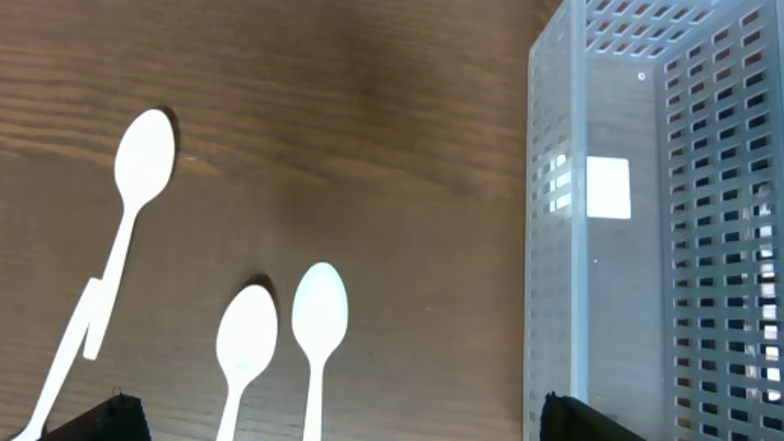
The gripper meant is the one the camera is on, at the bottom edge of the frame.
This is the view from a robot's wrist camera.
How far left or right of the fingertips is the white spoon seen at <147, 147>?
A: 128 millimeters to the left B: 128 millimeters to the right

A

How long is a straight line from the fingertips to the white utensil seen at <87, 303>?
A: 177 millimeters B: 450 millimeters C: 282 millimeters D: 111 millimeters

C

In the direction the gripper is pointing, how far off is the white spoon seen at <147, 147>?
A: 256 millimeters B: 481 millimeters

A

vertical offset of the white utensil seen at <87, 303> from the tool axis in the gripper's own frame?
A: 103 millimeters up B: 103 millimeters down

B

